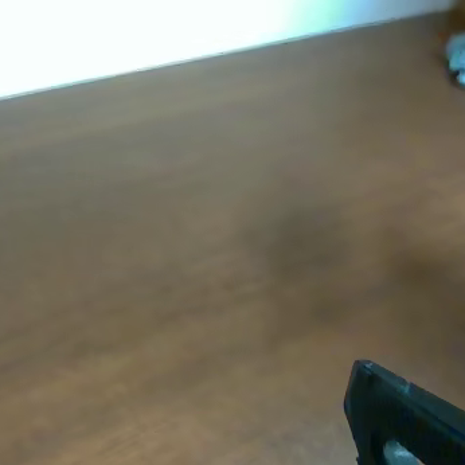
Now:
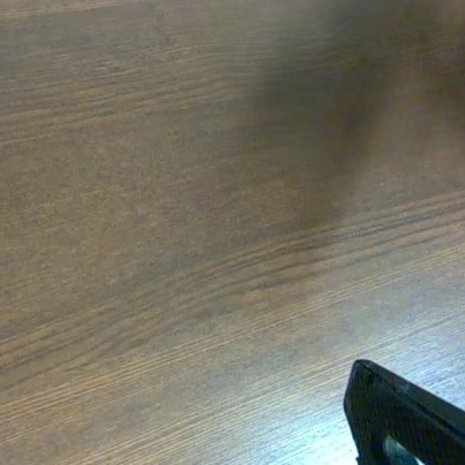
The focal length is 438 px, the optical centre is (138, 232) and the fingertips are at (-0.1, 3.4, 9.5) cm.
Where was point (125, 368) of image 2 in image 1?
[97, 369]
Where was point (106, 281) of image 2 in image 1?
[84, 302]
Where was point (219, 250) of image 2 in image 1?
[202, 282]
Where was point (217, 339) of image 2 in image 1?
[192, 345]
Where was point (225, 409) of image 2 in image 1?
[205, 407]
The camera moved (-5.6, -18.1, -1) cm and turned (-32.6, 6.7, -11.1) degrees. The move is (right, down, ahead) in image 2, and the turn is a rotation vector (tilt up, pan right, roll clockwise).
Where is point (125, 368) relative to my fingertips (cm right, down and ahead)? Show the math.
Match in image 1: (97, 369)
Lens distortion: small
Corrected for the turn = (97, 369) rotated by (32.6, -6.7, 11.1) degrees = (43, 98)
Parallax in y = 98 − 368 = -270 px
Pixels from centre = 98 − 232 = -134 px
Depth = (focal length × move down − pixels from centre × move ahead) ÷ parallax = (438 × (-18.1) − (-134) × (-1)) ÷ (-270) = (-7927.8 − 134) ÷ (-270) = -8061.8 ÷ (-270) = 29.9 cm
Right of the camera = (x − centre x) × depth ÷ focal length = (125 − 138) × 29.9 ÷ 438 = -0.9 cm
Down from the camera = (y − centre y) × depth ÷ focal length = (368 − 232) × 29.9 ÷ 438 = 9.3 cm
From the fingertips = (right, down, depth) − fingertips = (-0.9, 9.3, 29.9) − (-0.1, 3.4, 9.5) = (-0.8, 5.9, 20.4) cm
Between the fingers? no
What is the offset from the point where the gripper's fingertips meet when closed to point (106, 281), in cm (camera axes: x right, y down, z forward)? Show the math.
Match in image 1: (84, 302)
Lens distortion: small
Corrected for the turn = (84, 302) rotated by (32.6, -6.7, 11.1) degrees = (35, 22)
Parallax in y = 22 − 281 = -259 px
Pixels from centre = 22 − 232 = -210 px
Depth = (focal length × move down − pixels from centre × move ahead) ÷ parallax = (438 × (-18.1) − (-210) × (-1)) ÷ (-259) = (-7927.8 − 210) ÷ (-259) = -8137.8 ÷ (-259) = 31.4 cm
Right of the camera = (x − centre x) × depth ÷ focal length = (106 − 138) × 31.4 ÷ 438 = -2.3 cm
Down from the camera = (y − centre y) × depth ÷ focal length = (281 − 232) × 31.4 ÷ 438 = 3.5 cm
From the fingertips = (right, down, depth) − fingertips = (-2.3, 3.5, 31.4) − (-0.1, 3.4, 9.5) = (-2.2, 0.1, 21.9) cm
Between the fingers? no
